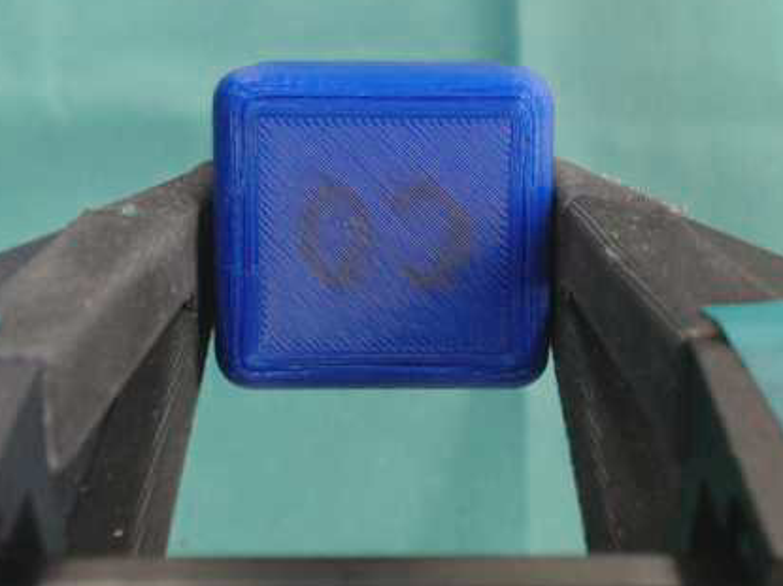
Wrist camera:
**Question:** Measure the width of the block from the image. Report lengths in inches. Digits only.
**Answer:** 1.6

